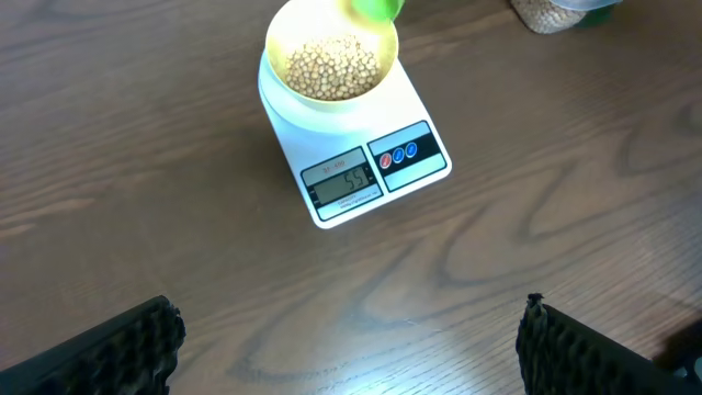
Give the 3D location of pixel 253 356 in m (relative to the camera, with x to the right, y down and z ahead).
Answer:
(-0.093, 0.146, 0.328)

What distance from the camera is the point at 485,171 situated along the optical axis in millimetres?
378

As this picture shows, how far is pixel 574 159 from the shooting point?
1.258ft

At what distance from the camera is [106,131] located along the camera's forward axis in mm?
380

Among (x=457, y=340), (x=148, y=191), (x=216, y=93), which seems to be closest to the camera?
(x=457, y=340)

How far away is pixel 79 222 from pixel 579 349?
0.430m

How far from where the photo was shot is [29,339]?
0.328 m

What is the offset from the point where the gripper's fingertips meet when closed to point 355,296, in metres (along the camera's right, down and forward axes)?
(0.003, 0.061, 0.248)

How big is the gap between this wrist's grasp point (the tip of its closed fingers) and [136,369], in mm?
50

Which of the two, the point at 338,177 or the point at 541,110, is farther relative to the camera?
the point at 541,110

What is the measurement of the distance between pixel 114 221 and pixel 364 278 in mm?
258

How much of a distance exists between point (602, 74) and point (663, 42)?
0.301 feet

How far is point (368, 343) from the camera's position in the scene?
13.12 inches

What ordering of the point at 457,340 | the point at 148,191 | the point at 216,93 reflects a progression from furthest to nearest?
the point at 216,93 → the point at 148,191 → the point at 457,340

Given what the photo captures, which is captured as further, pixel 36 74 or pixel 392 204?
pixel 36 74

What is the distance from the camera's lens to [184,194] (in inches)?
14.36

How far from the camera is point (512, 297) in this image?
0.346 m

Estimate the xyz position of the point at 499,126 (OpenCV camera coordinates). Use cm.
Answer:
(16.0, -7.8, 39.1)

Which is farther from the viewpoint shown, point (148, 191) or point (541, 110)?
point (541, 110)

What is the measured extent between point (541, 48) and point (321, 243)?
341mm

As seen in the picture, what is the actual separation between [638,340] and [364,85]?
361 mm

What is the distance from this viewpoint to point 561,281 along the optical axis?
351mm

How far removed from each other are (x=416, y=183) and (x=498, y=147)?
0.106 metres

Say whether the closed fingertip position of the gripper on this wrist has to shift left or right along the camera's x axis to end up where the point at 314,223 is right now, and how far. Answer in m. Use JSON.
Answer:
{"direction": "left", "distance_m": 0.039}

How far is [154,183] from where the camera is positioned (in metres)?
0.367

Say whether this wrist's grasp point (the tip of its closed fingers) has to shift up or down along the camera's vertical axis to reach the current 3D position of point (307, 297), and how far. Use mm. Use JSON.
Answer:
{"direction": "down", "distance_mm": 62}

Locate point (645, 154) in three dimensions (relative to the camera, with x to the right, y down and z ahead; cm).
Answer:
(32.0, -4.8, 38.7)
